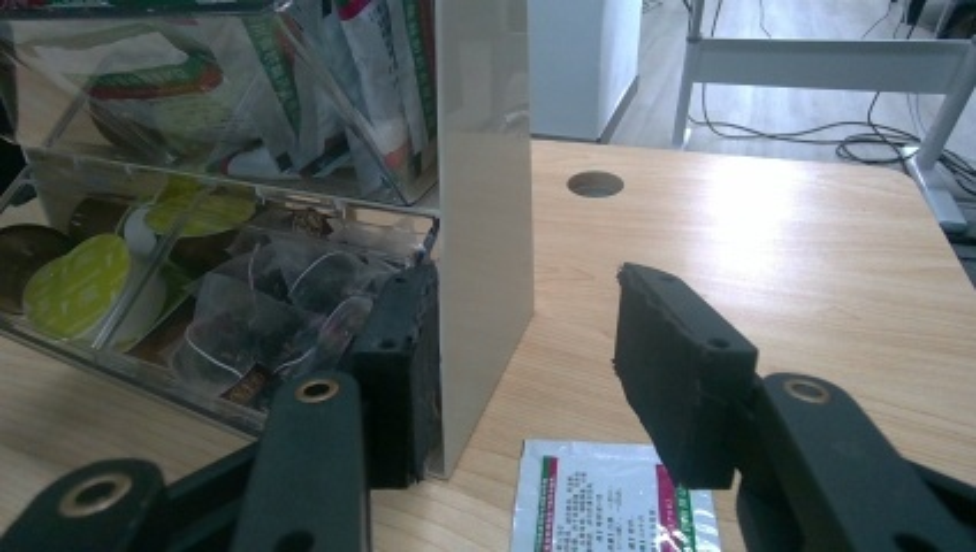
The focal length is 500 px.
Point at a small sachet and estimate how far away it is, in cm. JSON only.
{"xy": [604, 502], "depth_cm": 21.8}
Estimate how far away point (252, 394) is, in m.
0.205
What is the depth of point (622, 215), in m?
0.403
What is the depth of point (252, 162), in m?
0.202
